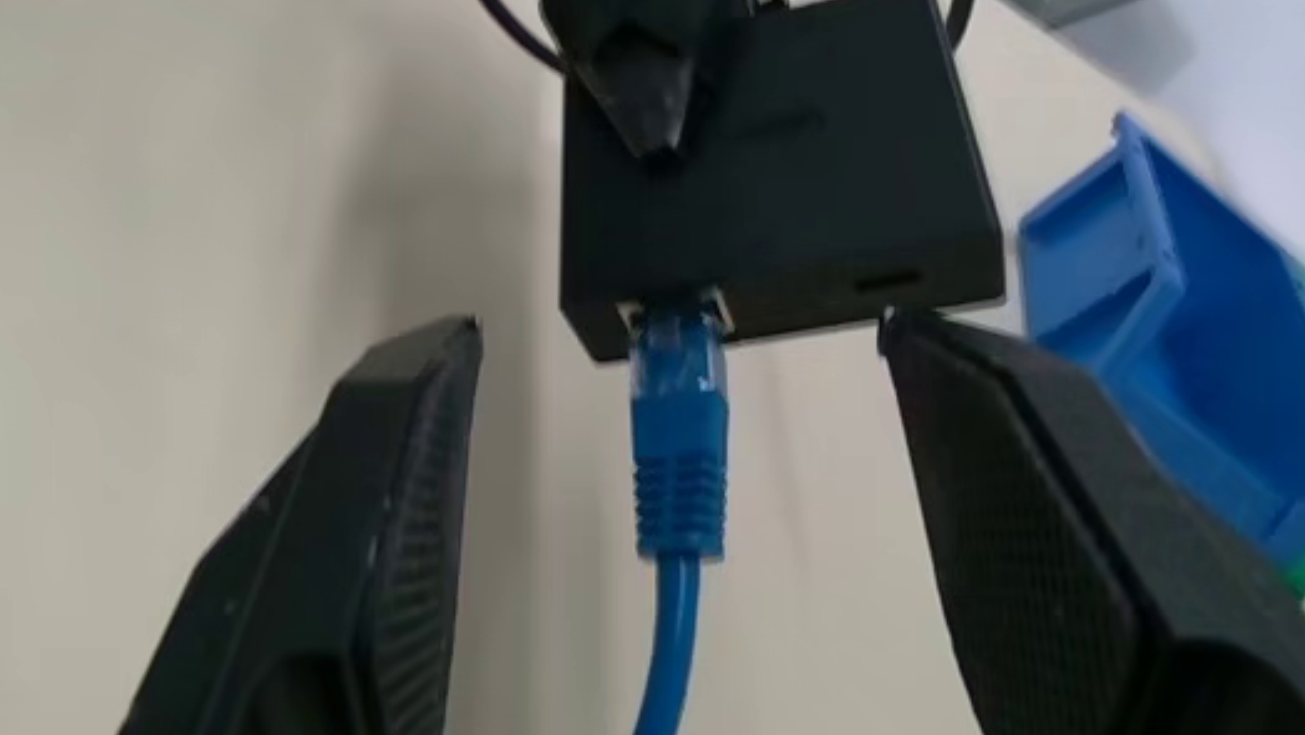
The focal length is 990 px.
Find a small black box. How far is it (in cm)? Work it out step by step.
Pixel: (828, 200)
Endpoints: (565, 204), (972, 136)
Apparent size = √((972 − 565)² + (204 − 136)²) = 413 px
Real size ≈ 5.5 cm
Depth = focal length × real size / apparent size = 990 × 5.5 / 413 = 13.2 cm
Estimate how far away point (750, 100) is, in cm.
13.2
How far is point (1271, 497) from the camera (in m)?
0.426
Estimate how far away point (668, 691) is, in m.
0.112
